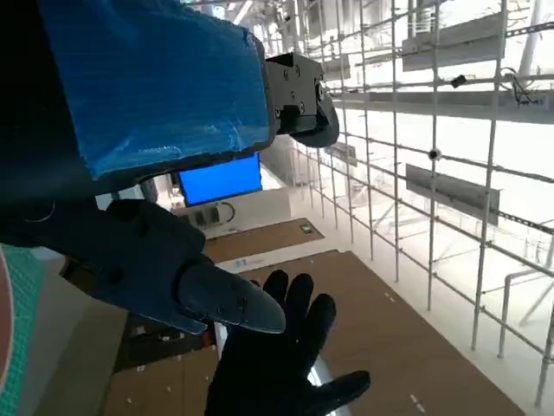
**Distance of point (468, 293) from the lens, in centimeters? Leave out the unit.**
293.5

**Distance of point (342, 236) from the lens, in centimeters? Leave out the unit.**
454.0

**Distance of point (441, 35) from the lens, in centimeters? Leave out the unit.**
258.5

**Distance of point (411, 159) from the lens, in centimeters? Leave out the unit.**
336.3

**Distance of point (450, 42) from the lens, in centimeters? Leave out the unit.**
251.7

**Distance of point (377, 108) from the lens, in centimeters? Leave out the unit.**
362.8

